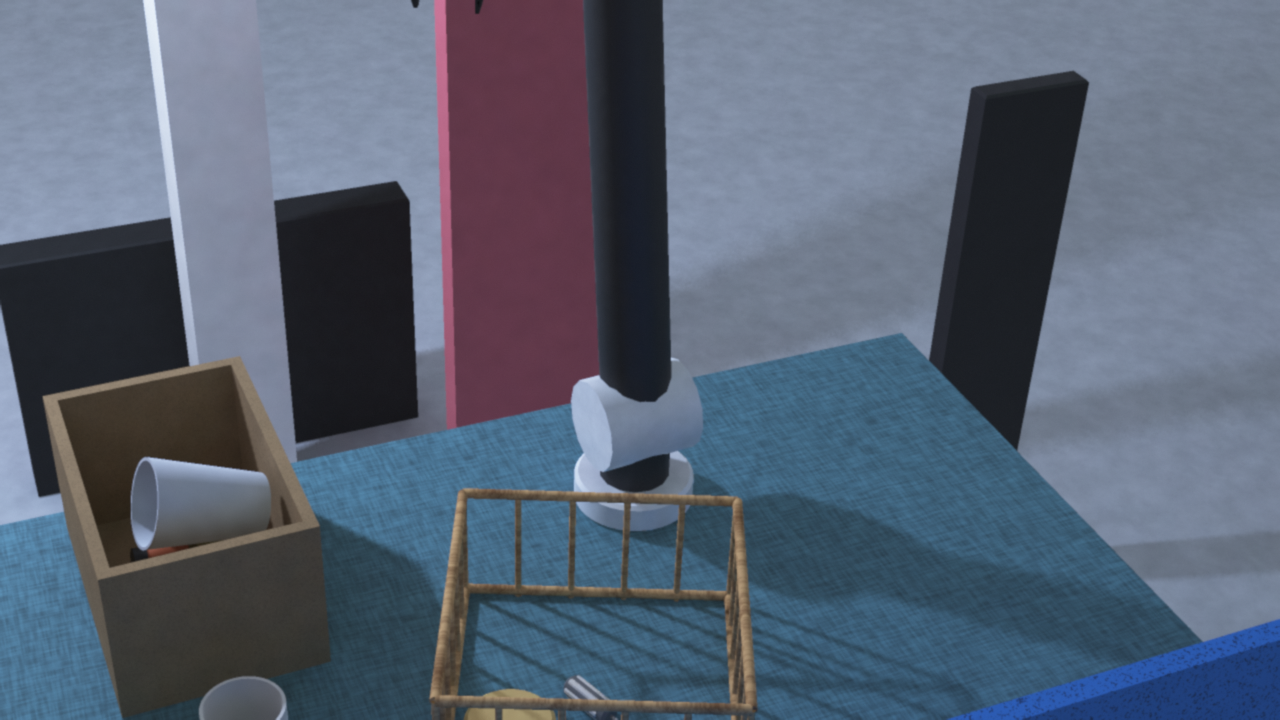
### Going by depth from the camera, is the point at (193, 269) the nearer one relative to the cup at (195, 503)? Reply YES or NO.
NO.

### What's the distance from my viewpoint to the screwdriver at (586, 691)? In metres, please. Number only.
1.67

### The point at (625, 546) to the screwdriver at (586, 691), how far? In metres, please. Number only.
0.17

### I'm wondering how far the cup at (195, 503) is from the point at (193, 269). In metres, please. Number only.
1.31

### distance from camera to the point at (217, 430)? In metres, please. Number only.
1.88

